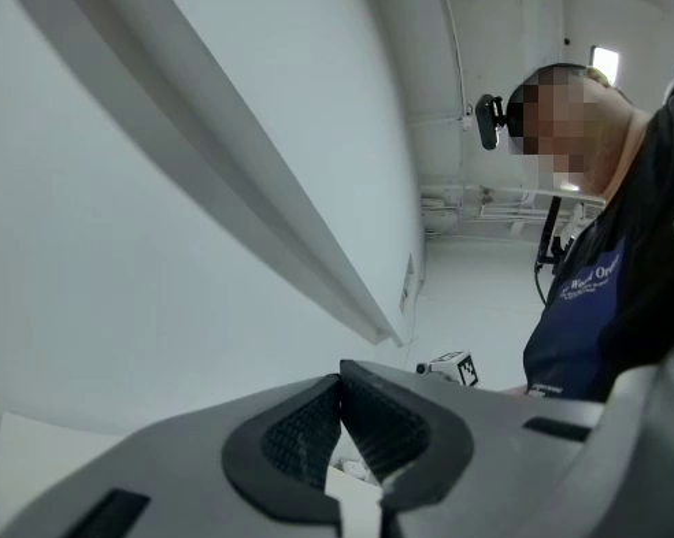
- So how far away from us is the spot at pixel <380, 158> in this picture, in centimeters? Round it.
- 96 centimeters
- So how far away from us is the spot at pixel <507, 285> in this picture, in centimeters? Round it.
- 217 centimeters
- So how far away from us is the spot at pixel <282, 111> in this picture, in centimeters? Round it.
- 39 centimeters
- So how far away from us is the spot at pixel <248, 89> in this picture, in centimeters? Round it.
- 30 centimeters
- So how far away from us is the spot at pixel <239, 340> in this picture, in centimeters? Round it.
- 56 centimeters
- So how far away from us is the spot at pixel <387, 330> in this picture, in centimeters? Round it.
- 174 centimeters
